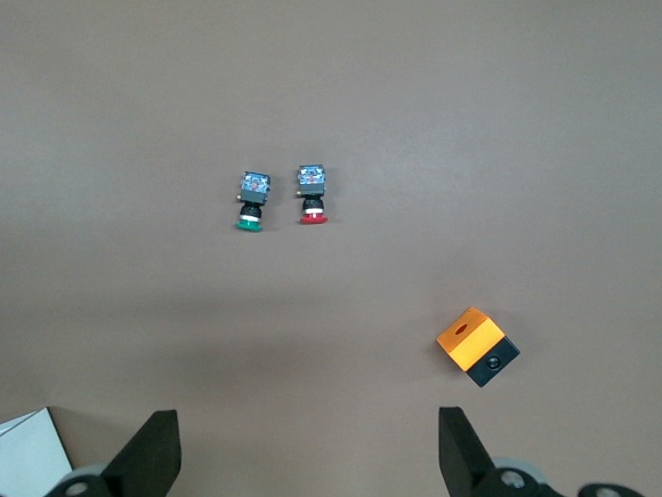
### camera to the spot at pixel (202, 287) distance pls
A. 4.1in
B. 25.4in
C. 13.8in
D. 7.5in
B. 25.4in

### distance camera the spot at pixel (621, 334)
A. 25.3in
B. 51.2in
A. 25.3in

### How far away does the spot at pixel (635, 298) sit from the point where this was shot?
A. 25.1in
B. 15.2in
A. 25.1in

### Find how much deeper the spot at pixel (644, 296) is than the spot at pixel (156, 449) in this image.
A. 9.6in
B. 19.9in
B. 19.9in

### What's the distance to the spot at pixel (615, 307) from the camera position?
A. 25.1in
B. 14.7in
A. 25.1in

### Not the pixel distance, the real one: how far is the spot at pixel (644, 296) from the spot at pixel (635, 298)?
0.5in

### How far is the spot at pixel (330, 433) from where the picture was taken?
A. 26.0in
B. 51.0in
A. 26.0in

